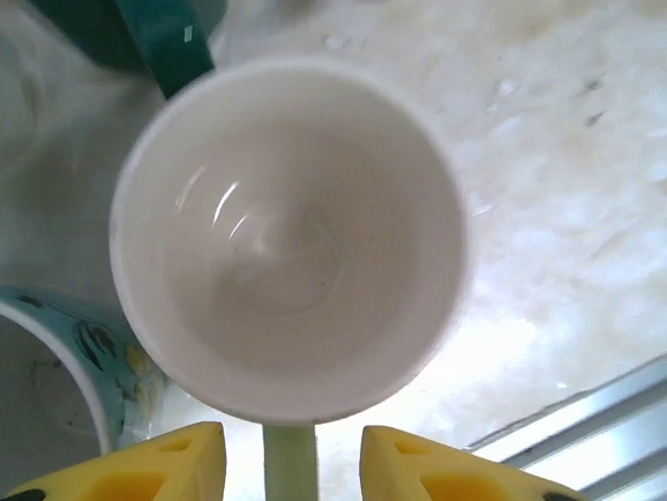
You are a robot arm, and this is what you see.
Prompt: Reading this image like a line of Arabic text, which would you reach first, the handle at column 289, row 486 or the teal patterned mug at column 103, row 359? Format: JSON
Response: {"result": "the handle"}

Prompt: From which side should air be blown at the teal patterned mug at column 103, row 359 to move it away from the photo's middle, right or left? Format: JSON
Response: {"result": "right"}

